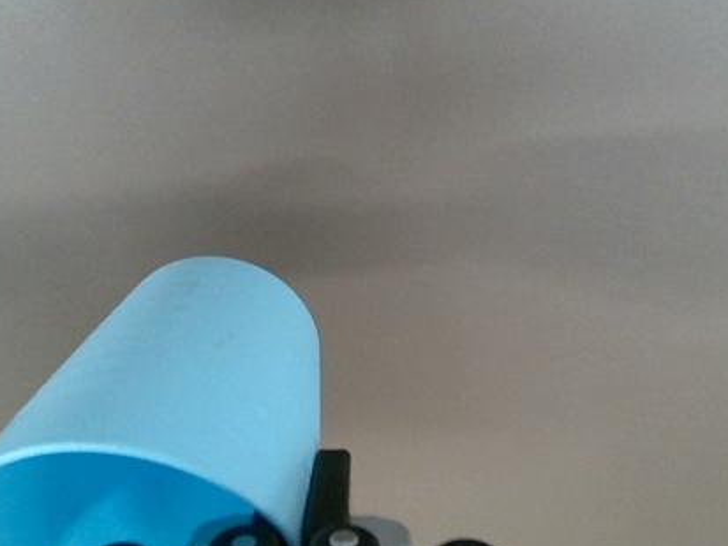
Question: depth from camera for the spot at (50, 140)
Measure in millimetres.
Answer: Close to 311 mm.

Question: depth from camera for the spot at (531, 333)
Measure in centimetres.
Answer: About 32.4 cm from the camera.

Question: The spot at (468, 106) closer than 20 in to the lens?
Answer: yes

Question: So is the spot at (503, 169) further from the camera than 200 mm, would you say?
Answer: yes

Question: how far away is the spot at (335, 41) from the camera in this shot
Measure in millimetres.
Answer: Close to 271 mm.

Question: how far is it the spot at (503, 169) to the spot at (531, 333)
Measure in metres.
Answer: Close to 0.083 m.

